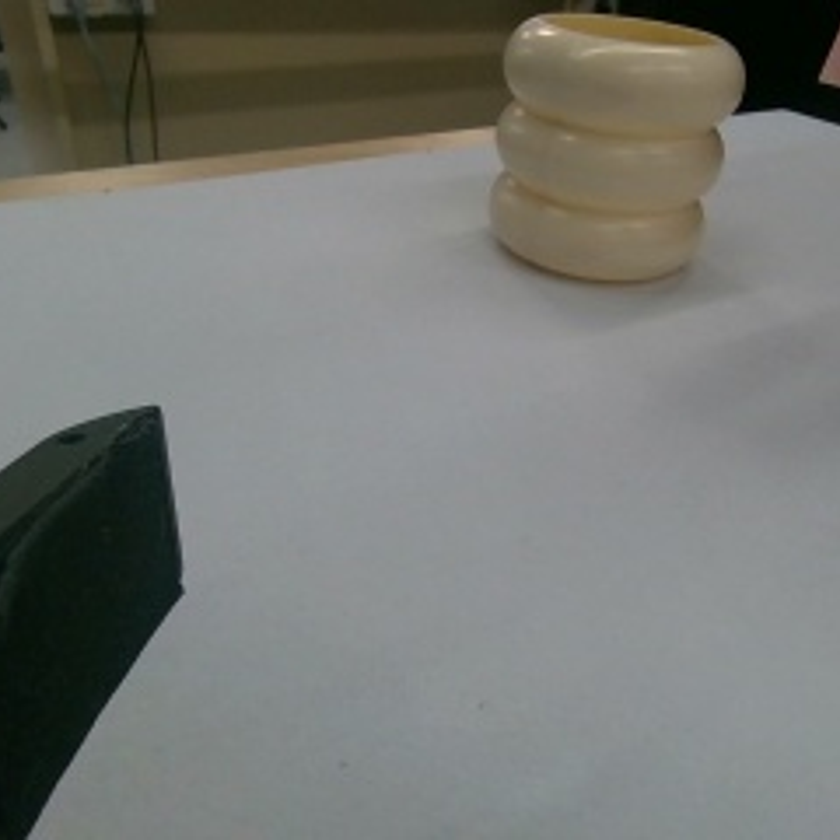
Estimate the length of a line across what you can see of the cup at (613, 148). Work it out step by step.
Physical size ≈ 9.6 cm
Endpoints: (497, 132), (719, 164)
Size in pixels = √((719 - 497)² + (164 - 132)²) = 224 px
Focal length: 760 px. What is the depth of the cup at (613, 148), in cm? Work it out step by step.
Depth = focal length × physical size / size in pixels = 760 × 9.6 / 224 = 32.6 cm
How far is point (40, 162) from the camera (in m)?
1.599
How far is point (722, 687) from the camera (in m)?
0.168
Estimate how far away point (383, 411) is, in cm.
24.5
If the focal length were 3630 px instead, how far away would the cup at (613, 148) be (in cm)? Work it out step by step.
Depth = focal length × physical size / size in pixels = 3630 × 9.6 / 224 = 155.6 cm
